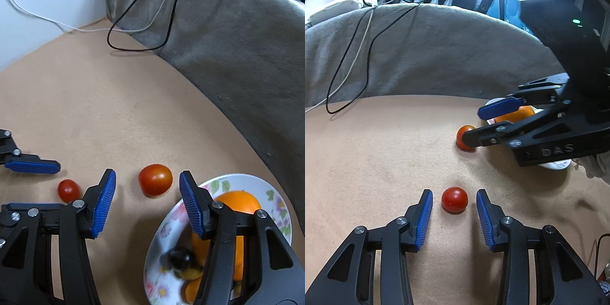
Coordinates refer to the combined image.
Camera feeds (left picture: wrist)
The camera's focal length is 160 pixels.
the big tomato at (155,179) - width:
3.2 cm
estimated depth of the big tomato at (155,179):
13.8 cm
